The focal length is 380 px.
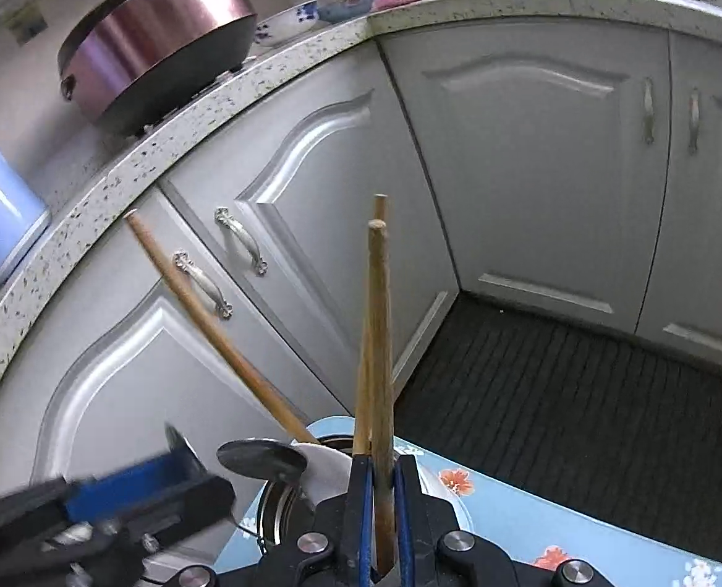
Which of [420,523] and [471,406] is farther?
[471,406]

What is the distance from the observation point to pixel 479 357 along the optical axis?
2.910ft

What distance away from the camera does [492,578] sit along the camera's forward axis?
56mm

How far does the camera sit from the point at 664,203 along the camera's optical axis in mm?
466

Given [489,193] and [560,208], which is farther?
[489,193]

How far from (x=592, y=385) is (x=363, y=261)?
0.579m

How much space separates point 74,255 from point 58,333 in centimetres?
8.0

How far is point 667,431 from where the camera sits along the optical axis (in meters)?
0.582

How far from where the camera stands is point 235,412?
1.583ft

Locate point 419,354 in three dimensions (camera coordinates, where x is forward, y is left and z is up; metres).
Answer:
(0.867, -0.135, -0.139)

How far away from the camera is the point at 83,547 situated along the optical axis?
0.212 ft

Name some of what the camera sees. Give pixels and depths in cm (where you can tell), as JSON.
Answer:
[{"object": "rice cooker", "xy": [155, 36]}, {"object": "speckled counter", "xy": [247, 86], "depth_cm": 38.7}, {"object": "dark floor mat", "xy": [587, 378], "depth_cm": 74.9}, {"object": "cup", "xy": [327, 463], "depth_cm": 14.9}]

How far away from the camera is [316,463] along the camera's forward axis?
0.151 m

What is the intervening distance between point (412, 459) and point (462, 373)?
0.810 m

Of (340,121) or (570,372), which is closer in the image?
(340,121)

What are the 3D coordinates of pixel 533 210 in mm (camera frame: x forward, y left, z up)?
(669, -323, 171)

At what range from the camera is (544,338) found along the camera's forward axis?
0.859m

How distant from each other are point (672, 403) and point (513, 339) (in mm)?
432
